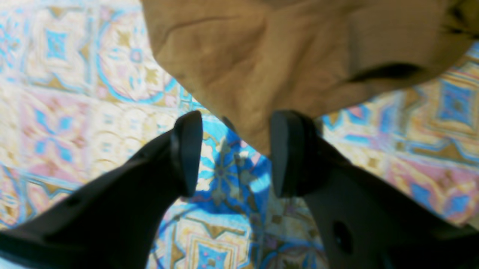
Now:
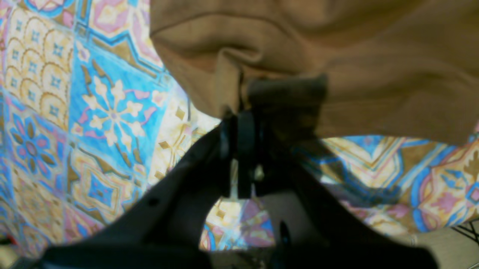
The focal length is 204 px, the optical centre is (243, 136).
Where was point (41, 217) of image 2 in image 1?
out of view
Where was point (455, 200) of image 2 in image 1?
out of view
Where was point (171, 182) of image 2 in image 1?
on the gripper
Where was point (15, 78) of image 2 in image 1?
out of view
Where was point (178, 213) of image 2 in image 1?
on the gripper
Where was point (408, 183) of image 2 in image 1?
out of view
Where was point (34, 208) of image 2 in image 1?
out of view
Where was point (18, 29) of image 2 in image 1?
out of view
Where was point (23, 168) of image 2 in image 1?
out of view
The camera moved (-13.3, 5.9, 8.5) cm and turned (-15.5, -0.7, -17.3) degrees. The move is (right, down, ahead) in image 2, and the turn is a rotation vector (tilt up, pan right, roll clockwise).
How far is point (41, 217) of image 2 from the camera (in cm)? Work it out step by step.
Same point in image 1: out of view, so can't triangulate
Depth by eye ≈ 25.3 cm
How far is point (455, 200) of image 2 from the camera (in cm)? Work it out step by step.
Same point in image 1: out of view, so can't triangulate
Depth by eye ≈ 13.6 cm
